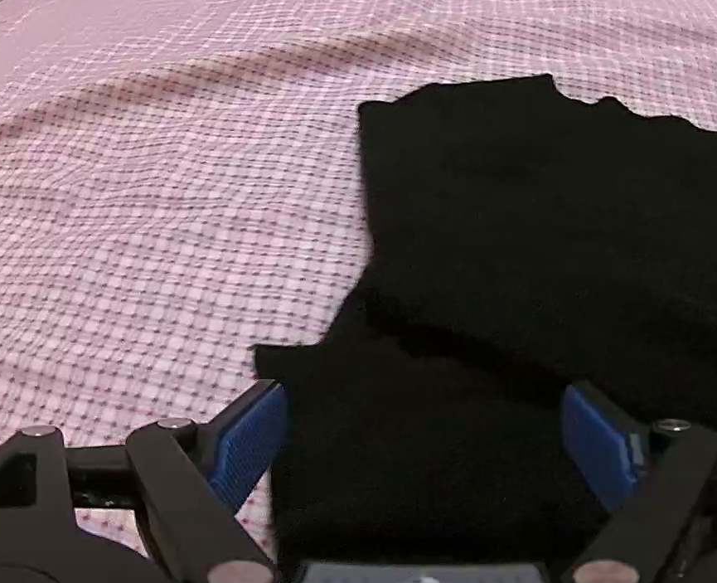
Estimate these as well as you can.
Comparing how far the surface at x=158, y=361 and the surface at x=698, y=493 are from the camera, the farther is the surface at x=158, y=361.
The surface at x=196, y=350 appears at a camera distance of 9.4 inches.
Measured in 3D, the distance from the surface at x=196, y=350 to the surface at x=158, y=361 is 0.6 inches.
